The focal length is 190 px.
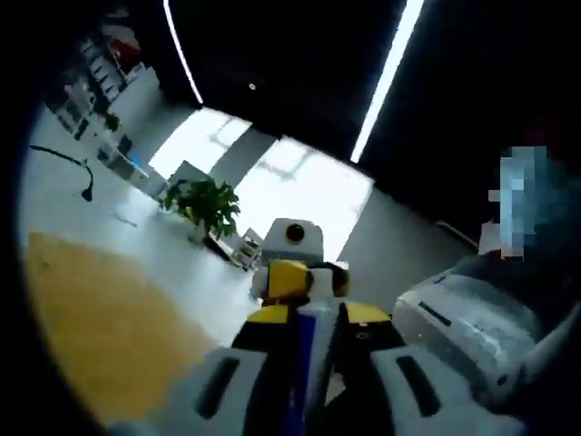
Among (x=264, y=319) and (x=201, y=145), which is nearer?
(x=264, y=319)

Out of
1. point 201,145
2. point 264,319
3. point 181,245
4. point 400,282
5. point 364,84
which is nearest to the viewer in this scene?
point 264,319

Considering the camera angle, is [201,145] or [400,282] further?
[201,145]

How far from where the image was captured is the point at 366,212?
2.87m

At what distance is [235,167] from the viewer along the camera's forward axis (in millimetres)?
3022

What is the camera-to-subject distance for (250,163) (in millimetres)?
3049

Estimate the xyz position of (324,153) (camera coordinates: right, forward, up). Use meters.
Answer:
(0.269, 3.225, 1.233)

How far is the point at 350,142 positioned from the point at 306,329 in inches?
132.92

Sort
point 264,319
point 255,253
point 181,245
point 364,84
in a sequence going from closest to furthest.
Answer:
point 264,319
point 181,245
point 255,253
point 364,84

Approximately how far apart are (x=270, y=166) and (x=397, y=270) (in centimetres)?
264.5

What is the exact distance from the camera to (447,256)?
8.635ft

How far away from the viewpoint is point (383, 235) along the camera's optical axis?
2.75 m

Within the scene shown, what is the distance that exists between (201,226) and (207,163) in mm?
2764

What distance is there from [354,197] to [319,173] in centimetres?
71.6

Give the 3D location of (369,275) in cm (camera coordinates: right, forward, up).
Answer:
(84.6, 255.1, -73.8)

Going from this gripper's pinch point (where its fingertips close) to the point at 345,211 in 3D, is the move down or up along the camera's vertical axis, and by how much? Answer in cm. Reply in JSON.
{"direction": "up", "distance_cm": 24.3}

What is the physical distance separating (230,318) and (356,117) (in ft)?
9.91

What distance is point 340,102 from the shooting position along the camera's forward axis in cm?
244.2

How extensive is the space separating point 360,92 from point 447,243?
283.0 centimetres

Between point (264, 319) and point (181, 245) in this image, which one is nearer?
point (264, 319)

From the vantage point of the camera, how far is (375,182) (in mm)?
3066

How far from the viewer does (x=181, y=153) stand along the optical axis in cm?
310.8

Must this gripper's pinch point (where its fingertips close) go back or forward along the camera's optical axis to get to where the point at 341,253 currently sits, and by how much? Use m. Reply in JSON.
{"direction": "forward", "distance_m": 2.520}

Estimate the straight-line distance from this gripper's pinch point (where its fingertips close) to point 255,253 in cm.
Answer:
123.4

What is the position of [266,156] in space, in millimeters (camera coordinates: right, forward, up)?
(-755, 3158, 1176)

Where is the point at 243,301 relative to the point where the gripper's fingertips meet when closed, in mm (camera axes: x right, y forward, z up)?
(-172, 334, -156)

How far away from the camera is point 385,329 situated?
74 millimetres
